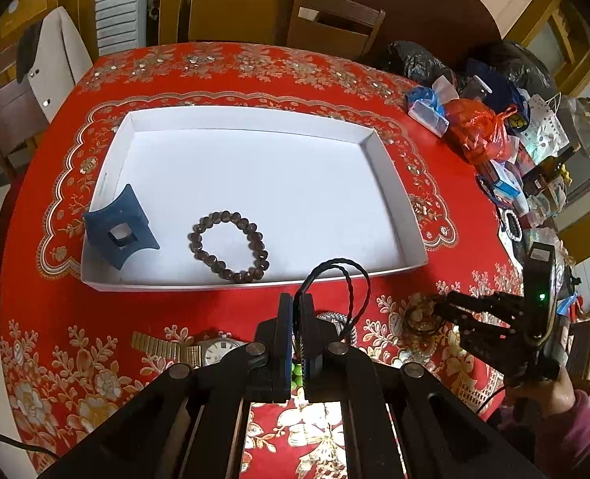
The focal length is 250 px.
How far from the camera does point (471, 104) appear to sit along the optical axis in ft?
1.334

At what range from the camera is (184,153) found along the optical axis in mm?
247

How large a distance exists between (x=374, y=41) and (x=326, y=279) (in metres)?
1.047

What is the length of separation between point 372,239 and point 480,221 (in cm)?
30.4

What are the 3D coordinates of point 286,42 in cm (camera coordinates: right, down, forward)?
(-3.0, -71.7, 67.6)

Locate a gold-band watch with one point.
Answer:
(213, 351)

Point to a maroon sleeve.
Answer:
(576,430)

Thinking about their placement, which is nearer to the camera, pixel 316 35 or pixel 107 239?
pixel 107 239

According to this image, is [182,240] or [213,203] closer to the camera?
[182,240]

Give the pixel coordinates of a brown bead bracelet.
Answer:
[229, 246]

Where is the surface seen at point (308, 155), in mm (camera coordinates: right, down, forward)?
(17, -107, 299)

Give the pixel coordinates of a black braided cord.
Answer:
(350,286)

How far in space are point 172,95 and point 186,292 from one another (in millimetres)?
295

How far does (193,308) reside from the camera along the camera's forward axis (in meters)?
0.189

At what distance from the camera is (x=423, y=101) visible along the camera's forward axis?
43.1cm

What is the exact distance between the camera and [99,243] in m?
0.138

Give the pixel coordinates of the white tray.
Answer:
(392, 190)

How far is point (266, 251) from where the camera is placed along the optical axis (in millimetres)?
226

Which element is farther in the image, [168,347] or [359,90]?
[359,90]

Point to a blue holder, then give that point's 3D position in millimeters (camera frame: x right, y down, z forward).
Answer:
(119,232), at (-158, -7, 181)

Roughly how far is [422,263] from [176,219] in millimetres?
256

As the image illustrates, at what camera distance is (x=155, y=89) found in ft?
0.939

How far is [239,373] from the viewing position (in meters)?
0.066
